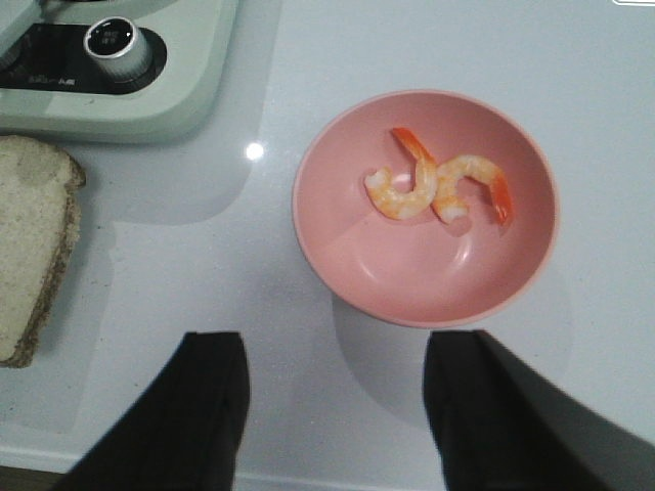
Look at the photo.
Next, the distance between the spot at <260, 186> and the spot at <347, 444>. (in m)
Around 0.167 m, point to point.
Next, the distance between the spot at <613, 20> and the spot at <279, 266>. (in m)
Around 0.296 m, point to point.
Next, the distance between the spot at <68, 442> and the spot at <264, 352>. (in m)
Around 0.120 m, point to point.
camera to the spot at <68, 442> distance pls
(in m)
The depth is 0.287 m.
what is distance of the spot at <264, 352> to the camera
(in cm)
Roughly 29.7 cm.
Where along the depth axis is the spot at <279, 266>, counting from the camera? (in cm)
Its depth is about 31.5 cm.
